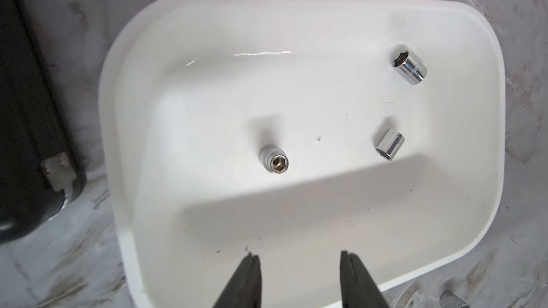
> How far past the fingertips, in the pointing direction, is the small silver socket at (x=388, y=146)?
12.0 cm
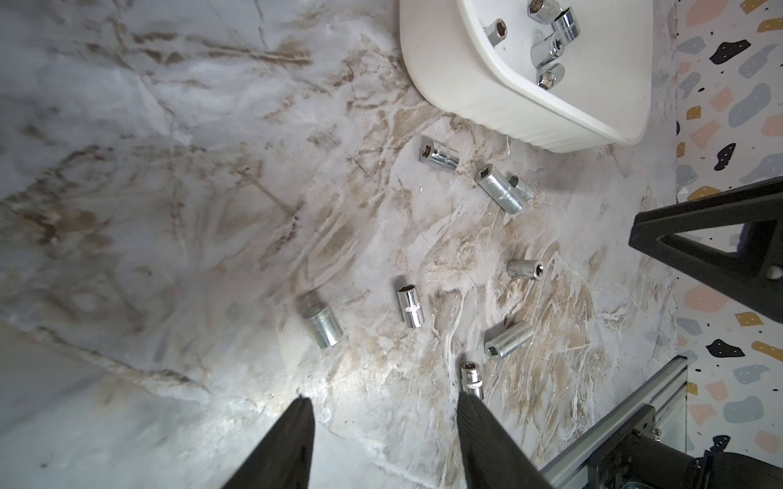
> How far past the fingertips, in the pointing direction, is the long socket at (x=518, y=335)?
12.0 cm
